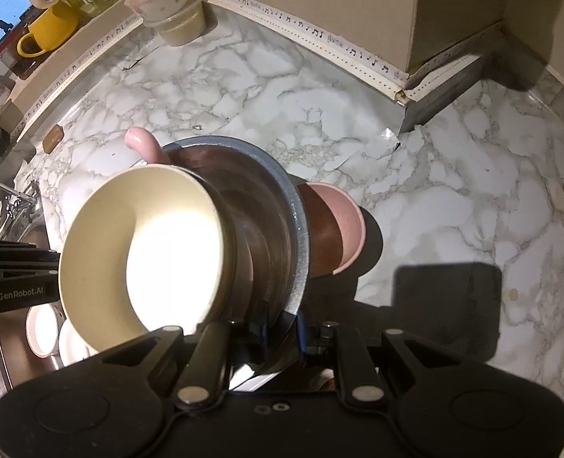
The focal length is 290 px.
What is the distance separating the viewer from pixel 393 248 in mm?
253

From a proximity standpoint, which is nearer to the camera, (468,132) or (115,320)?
(115,320)

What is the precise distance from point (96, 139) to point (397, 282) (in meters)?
0.467

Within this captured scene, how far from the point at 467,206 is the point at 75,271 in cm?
32.9

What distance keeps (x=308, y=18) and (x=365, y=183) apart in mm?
201

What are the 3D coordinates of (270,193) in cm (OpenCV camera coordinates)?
(-0.6, -1.9, 16.1)

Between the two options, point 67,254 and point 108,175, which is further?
point 108,175

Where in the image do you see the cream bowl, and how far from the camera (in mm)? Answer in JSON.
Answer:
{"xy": [149, 255], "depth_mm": 166}

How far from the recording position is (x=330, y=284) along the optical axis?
254mm

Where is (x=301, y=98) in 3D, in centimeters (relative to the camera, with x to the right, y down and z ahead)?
(2.3, -15.7, 33.0)

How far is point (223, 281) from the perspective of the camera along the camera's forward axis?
0.405ft

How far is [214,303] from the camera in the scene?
11.9cm

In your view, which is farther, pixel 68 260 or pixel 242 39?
pixel 242 39

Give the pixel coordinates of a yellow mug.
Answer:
(49, 29)

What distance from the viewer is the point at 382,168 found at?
28.1 cm

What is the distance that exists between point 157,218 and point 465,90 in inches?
14.79

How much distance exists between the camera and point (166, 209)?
16.2 centimetres

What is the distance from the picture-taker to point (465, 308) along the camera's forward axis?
8.73 inches

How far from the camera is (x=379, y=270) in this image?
0.819 ft
